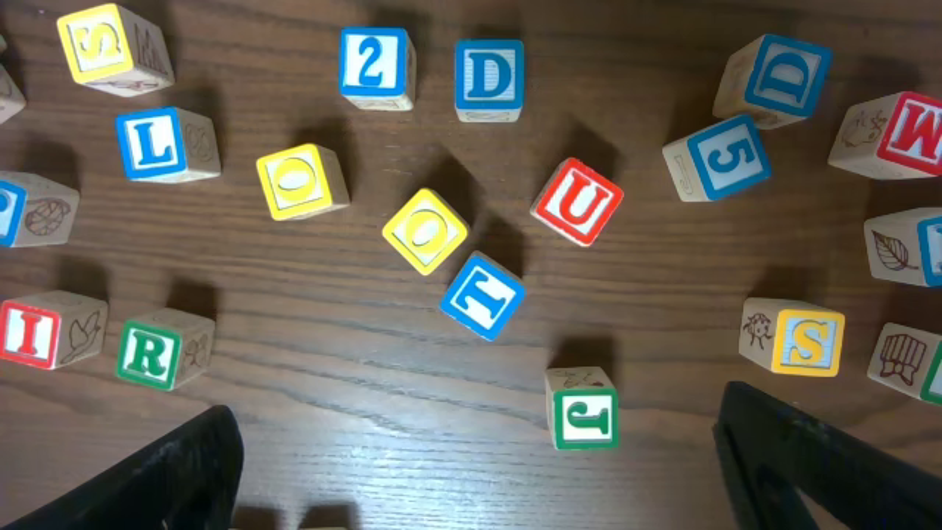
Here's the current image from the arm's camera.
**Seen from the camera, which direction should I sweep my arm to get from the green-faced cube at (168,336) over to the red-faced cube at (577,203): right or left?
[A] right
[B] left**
[A] right

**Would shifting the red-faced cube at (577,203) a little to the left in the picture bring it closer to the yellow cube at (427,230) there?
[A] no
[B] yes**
[B] yes

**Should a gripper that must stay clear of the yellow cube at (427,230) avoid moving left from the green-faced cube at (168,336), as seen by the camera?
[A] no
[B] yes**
[A] no

